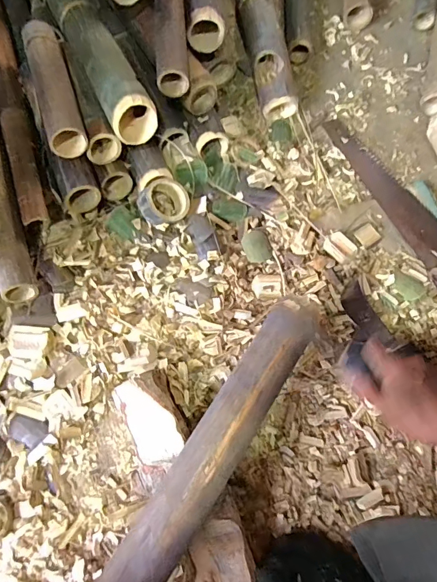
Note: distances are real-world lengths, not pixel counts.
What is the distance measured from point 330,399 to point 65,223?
510 mm

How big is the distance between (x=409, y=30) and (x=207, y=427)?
3.056 feet

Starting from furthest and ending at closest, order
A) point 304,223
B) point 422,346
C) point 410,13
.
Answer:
1. point 410,13
2. point 304,223
3. point 422,346

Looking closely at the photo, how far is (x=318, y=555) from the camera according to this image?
0.478m

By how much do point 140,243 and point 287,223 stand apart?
249 millimetres

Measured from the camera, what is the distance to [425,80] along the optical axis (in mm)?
838

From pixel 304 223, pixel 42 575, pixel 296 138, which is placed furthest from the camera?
pixel 296 138

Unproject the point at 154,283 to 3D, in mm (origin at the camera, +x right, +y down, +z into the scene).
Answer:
(-102, -11, 656)

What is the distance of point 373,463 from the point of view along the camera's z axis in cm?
56.1

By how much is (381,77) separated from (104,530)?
949 millimetres

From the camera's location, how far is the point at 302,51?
867 millimetres

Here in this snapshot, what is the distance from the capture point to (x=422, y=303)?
0.656 metres

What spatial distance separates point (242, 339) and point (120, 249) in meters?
0.250

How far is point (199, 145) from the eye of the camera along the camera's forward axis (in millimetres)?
733

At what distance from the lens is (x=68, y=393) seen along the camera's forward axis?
0.582 m

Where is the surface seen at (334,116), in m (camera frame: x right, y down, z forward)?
(0.225, -0.338, 0.825)

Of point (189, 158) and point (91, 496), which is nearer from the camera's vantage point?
point (91, 496)

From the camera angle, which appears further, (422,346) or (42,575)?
(422,346)

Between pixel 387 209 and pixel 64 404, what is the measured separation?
24.13 inches

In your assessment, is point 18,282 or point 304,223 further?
point 304,223

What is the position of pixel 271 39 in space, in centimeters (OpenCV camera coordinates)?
(9.7, -46.3, 78.9)

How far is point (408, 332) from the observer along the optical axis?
0.635 metres

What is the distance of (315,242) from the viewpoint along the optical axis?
68.8cm
